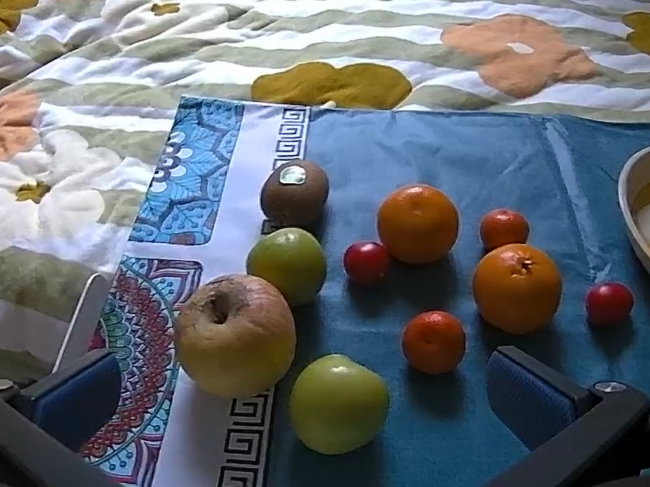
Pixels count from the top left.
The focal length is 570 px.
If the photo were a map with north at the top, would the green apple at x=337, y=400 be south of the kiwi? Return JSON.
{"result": "yes"}
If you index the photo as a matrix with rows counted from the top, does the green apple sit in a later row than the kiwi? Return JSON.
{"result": "yes"}
